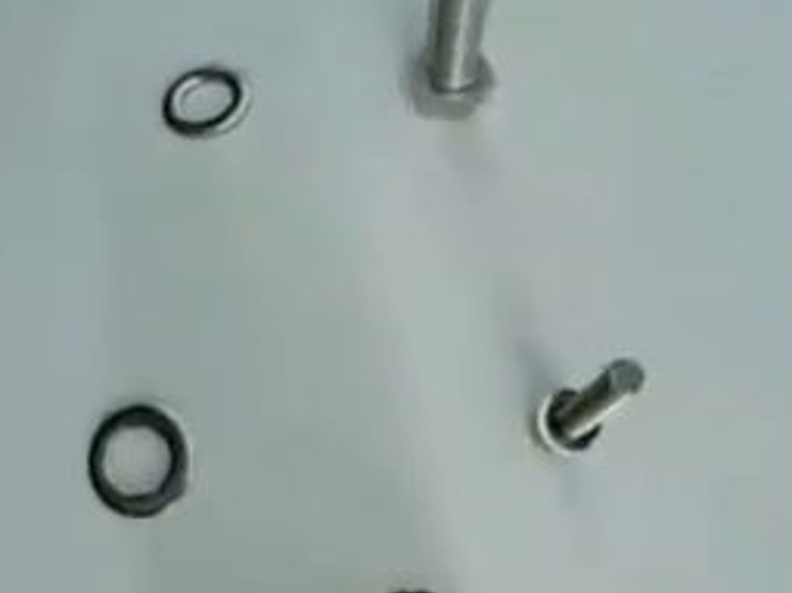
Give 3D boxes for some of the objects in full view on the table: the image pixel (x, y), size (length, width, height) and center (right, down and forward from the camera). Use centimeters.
- silver metal bolt: [569, 420]; [1.8, 1.2, 5.7]; [5.0, 2.8, 16.8] cm

